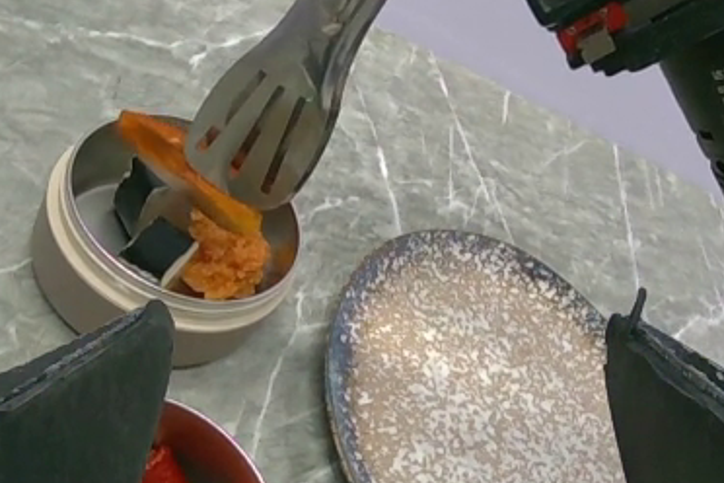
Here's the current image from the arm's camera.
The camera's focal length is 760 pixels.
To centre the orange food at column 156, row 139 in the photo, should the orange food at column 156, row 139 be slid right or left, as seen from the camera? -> right
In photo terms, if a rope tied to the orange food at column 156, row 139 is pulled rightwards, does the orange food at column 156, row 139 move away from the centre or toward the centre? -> toward the centre
